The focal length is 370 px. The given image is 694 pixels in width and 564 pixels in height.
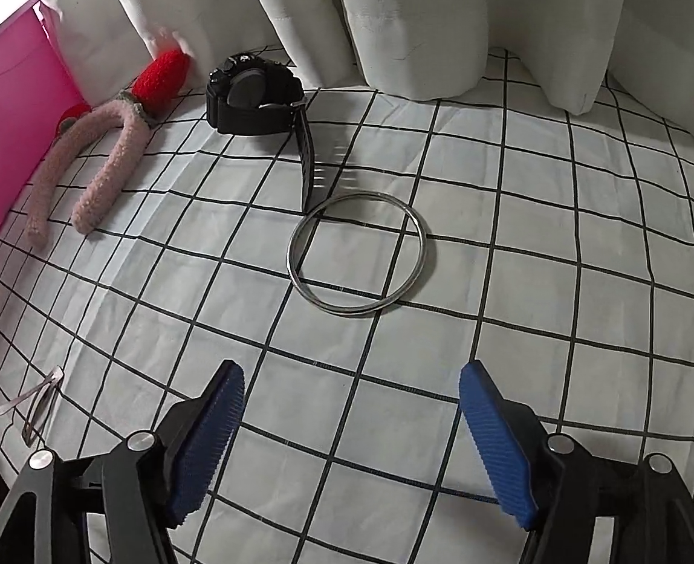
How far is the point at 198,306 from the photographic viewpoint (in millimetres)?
193

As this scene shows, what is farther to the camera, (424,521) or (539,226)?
(539,226)

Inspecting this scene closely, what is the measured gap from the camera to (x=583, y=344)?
0.147 m

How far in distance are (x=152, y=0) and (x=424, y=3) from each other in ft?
0.760

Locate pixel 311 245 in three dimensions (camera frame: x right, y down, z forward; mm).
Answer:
(-19, -19, 198)

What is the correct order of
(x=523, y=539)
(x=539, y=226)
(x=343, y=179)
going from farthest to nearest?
(x=343, y=179), (x=539, y=226), (x=523, y=539)

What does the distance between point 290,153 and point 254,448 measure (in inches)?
7.06

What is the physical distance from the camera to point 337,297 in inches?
7.14

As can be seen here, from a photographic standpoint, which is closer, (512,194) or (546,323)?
(546,323)

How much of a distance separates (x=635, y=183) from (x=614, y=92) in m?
0.106

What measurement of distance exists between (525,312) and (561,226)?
0.057m

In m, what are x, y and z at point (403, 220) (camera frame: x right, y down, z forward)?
(0.030, -0.032, 0.195)

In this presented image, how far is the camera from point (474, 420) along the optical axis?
3.82 inches

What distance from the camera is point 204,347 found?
182 millimetres

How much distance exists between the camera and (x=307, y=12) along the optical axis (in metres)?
0.204

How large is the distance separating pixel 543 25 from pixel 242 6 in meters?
0.274

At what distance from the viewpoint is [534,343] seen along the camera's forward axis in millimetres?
153

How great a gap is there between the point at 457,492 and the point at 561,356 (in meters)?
0.076

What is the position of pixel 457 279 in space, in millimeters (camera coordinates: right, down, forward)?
(53, -1, 174)

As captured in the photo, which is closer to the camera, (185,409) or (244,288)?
(185,409)

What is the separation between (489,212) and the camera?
0.614 feet

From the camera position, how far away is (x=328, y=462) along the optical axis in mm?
146

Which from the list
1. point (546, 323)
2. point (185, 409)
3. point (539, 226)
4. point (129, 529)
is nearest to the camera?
point (129, 529)
